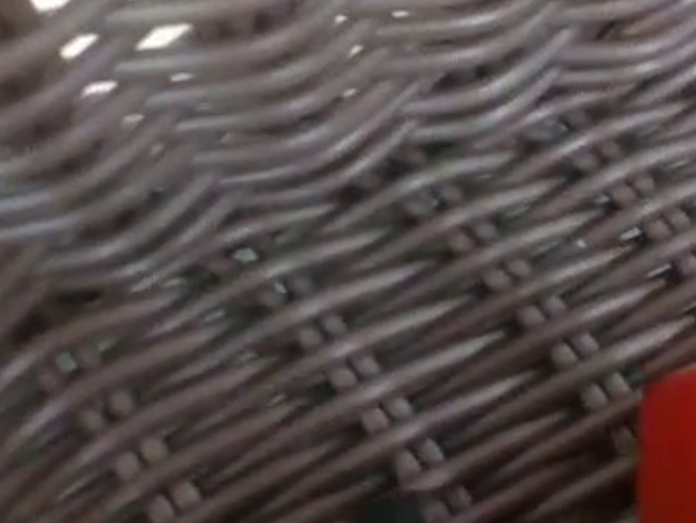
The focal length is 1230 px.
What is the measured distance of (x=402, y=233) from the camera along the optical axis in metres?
0.143

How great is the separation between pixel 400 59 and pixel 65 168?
1.45 inches

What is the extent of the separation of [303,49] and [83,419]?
46 mm

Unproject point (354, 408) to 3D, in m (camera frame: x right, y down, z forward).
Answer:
(0.001, 0.016, 0.138)

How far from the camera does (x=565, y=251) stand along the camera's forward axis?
0.146 metres

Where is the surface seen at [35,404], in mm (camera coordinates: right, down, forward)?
(-33, 15, 134)

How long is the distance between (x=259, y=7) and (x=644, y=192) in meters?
0.057

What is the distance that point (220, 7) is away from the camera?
0.115 meters

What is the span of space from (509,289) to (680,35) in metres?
0.038

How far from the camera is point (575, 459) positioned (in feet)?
0.460

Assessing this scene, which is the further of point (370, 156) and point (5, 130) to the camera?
point (370, 156)

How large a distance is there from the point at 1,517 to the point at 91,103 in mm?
45

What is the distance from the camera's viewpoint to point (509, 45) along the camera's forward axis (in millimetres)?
138

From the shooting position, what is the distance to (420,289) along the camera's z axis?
142mm

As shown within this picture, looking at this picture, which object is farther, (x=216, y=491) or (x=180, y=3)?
(x=216, y=491)

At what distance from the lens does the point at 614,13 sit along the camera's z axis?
143 millimetres

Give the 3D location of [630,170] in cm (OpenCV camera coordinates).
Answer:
(3.5, -1.1, 14.9)

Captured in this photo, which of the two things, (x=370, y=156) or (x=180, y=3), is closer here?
(x=180, y=3)

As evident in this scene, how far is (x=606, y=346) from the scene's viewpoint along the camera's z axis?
0.469 feet

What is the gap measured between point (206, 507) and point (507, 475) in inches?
1.31

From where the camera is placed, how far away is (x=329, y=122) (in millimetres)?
136
